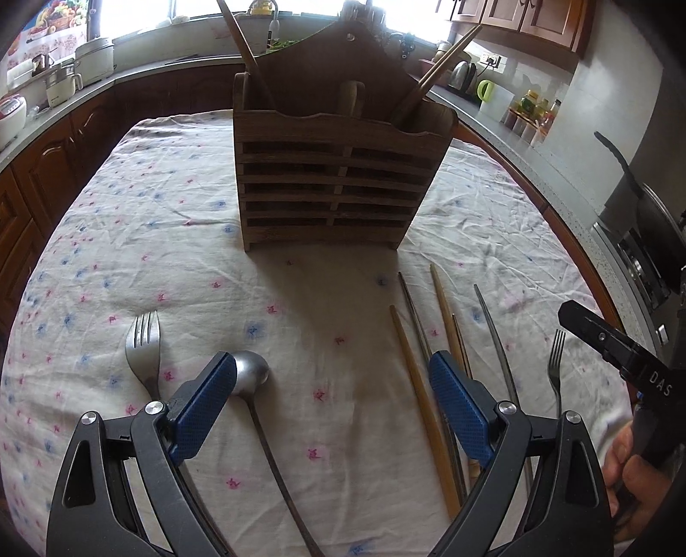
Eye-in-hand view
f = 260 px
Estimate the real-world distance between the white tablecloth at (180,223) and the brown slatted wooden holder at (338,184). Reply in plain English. That's roughly 5.9 inches.
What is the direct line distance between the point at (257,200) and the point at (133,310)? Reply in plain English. I get 4.9 inches.
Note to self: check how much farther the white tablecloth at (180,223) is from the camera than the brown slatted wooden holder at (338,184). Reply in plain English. About 1.5 inches.
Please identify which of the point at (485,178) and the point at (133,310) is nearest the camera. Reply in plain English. The point at (133,310) sits closer.
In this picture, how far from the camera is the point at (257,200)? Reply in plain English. Its depth is about 6.8 inches.
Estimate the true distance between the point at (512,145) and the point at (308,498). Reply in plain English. It's about 32.5 inches.
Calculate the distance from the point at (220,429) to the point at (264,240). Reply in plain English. Roughly 5.6 inches.
